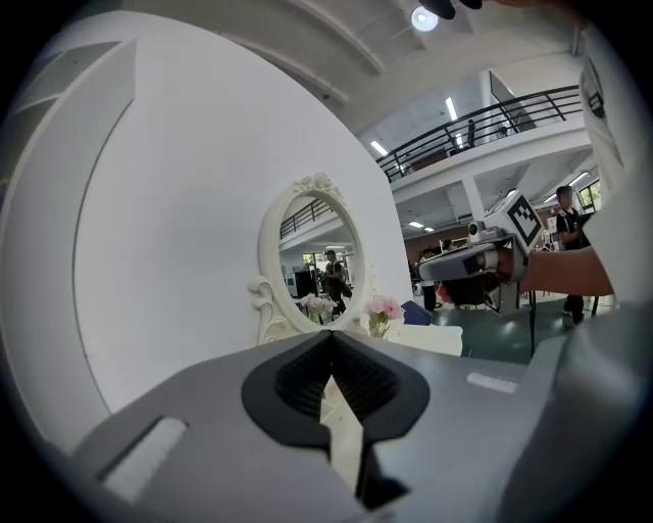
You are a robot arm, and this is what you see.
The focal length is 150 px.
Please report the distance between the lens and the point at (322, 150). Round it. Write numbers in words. Seventy-eight centimetres.
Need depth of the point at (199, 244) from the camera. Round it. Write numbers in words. Thirty-five centimetres.
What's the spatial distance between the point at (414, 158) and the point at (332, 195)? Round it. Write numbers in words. Three hundred forty-seven centimetres.
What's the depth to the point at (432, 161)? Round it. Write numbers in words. Two hundred sixty-one centimetres.
